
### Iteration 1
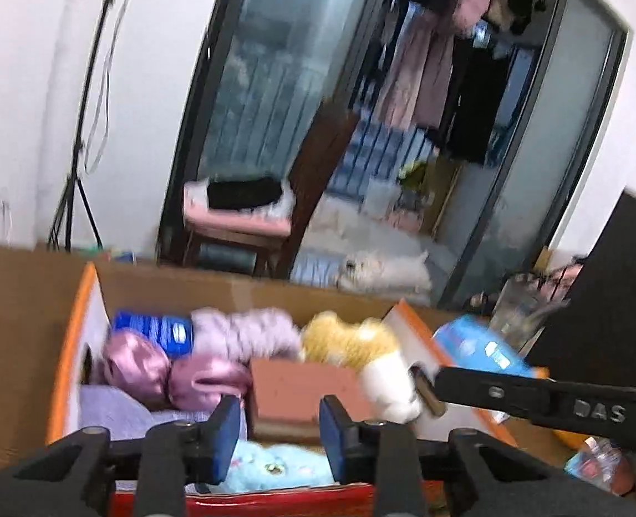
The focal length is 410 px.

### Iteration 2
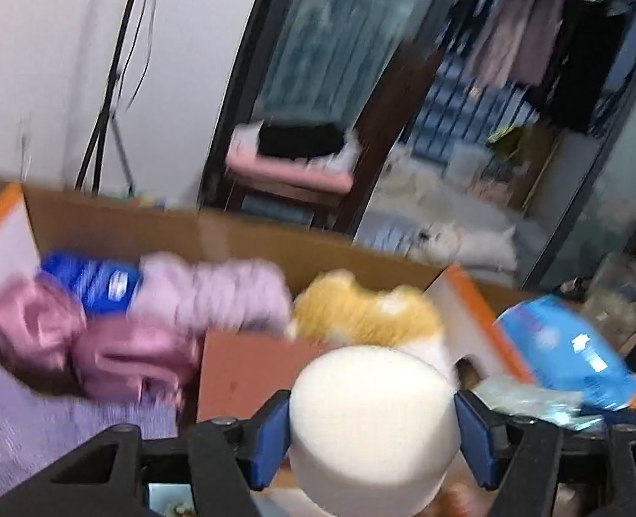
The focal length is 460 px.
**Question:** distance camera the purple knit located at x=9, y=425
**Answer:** Close to 0.15 meters.

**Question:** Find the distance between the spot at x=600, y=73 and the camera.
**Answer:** 2.59 meters from the camera.

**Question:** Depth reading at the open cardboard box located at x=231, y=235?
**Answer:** It's about 0.30 meters away.

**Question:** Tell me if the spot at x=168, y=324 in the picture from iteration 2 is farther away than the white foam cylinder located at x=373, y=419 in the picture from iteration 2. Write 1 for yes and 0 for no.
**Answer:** 1

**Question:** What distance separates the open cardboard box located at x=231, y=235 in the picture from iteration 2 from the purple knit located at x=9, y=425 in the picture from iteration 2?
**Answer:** I'd say 0.19 meters.

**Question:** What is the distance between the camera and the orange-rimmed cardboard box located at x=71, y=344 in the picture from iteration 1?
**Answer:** Depth: 0.23 meters.

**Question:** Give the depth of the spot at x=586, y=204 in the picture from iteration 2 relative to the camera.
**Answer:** About 1.99 meters.

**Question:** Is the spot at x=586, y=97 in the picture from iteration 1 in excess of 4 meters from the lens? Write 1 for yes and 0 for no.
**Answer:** 0

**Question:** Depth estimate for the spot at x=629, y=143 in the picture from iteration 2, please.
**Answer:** Estimated at 1.82 meters.

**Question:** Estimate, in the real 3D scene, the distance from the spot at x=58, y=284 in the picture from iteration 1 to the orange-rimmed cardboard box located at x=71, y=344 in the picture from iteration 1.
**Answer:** Roughly 0.20 meters.

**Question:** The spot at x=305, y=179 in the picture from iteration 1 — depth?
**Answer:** Approximately 1.59 meters.

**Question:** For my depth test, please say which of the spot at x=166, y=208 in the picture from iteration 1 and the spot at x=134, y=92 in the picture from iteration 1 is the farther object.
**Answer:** The spot at x=166, y=208 in the picture from iteration 1 is more distant.

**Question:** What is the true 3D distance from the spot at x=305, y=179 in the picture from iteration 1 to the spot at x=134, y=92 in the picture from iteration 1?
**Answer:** My estimate is 0.77 meters.

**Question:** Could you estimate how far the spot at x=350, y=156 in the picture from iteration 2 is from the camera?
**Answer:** I'd say 1.45 meters.

